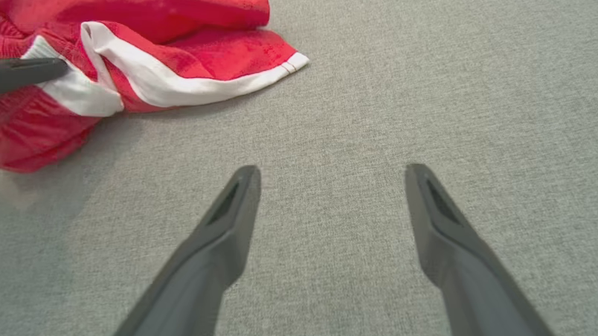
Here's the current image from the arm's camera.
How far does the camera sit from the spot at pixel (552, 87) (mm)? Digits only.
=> 201
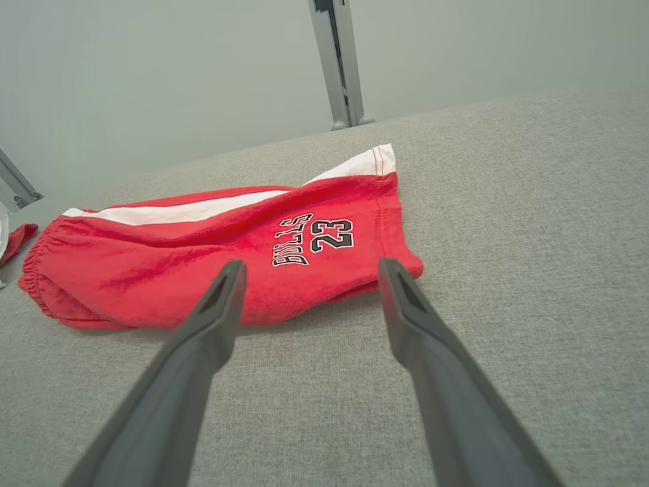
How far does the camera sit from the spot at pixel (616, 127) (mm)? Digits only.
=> 317
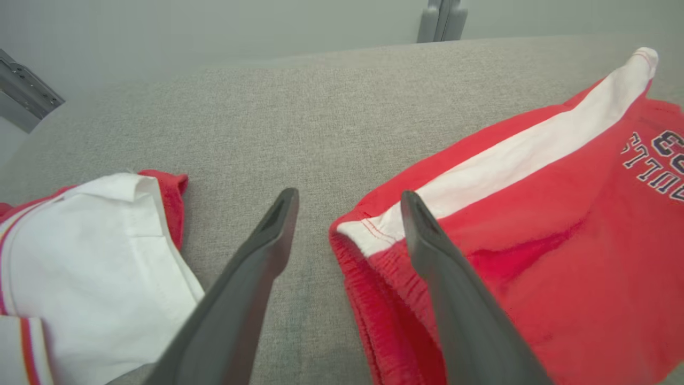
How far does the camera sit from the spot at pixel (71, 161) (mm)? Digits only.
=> 235
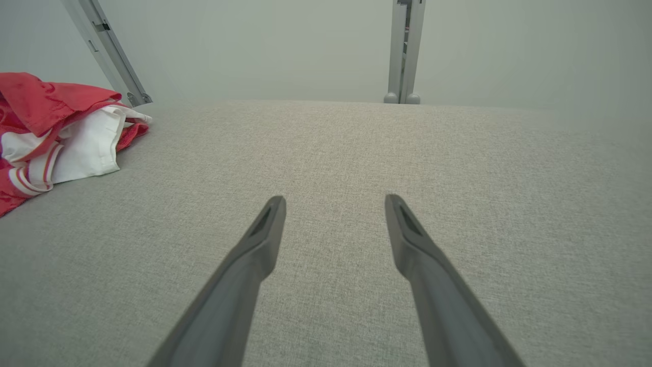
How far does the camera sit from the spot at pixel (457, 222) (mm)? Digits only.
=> 227
